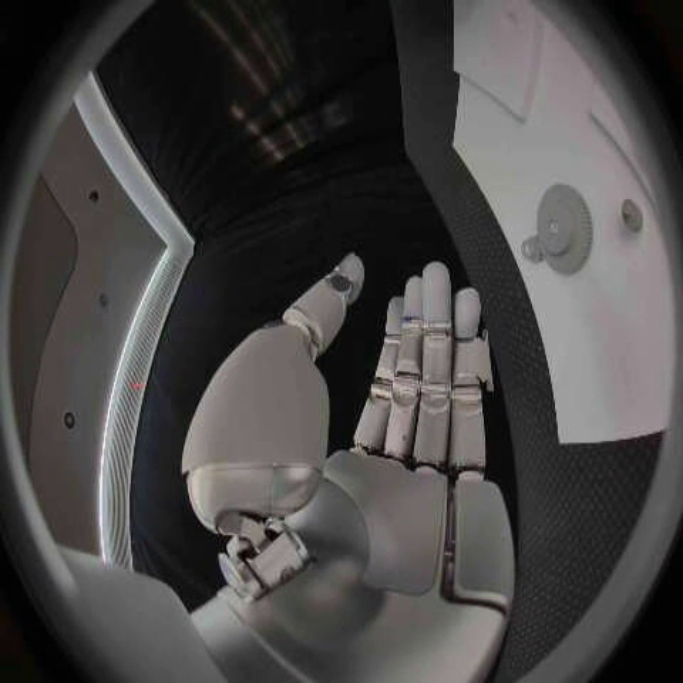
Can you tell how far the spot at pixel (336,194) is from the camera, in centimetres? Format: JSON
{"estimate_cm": 101.1}
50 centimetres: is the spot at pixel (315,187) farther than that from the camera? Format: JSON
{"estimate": true}
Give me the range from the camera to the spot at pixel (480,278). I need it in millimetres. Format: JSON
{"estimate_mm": 273}
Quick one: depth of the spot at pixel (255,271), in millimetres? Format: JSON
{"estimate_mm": 984}
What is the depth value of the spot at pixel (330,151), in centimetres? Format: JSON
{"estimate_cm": 111.4}
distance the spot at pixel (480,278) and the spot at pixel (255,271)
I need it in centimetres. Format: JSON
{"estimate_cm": 104.0}
